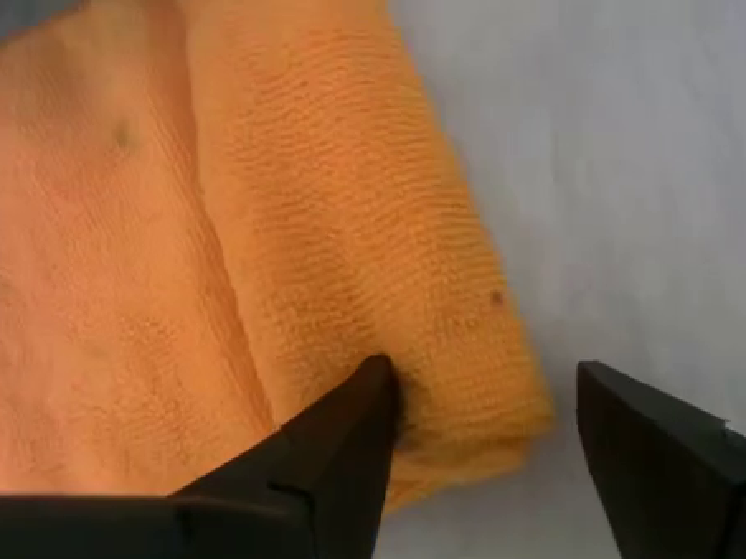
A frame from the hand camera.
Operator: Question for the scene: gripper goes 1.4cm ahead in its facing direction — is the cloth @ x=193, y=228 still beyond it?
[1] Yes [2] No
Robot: [1] Yes
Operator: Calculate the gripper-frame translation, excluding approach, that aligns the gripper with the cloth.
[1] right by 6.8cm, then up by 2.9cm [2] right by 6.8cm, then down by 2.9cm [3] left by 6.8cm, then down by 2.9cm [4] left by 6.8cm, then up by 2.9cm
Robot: [4] left by 6.8cm, then up by 2.9cm
